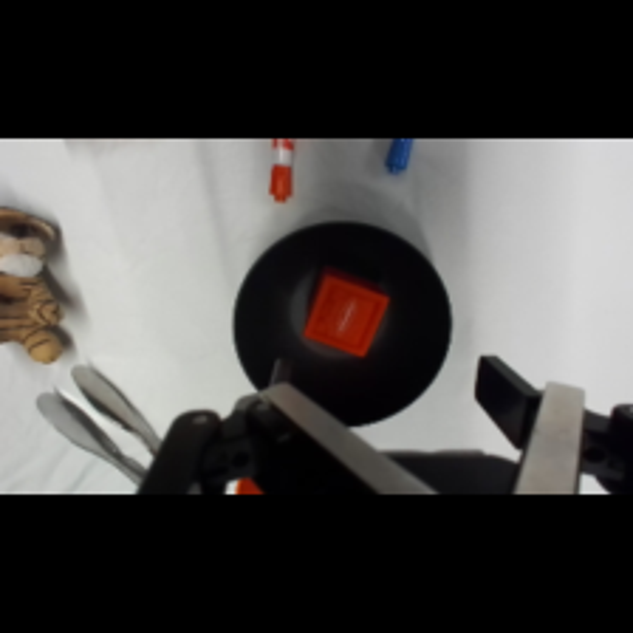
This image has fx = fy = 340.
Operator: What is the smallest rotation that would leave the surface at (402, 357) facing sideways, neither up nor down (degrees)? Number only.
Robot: 32
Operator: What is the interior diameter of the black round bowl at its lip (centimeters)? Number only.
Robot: 16.8
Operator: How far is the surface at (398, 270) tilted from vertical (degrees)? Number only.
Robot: 29
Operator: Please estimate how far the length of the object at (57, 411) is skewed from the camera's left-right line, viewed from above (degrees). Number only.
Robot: 56
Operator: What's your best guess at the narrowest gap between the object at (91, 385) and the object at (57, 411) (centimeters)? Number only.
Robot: 3.2
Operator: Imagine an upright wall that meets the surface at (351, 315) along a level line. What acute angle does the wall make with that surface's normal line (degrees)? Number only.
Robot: 1
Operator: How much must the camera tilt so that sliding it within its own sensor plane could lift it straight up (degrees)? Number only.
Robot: 74
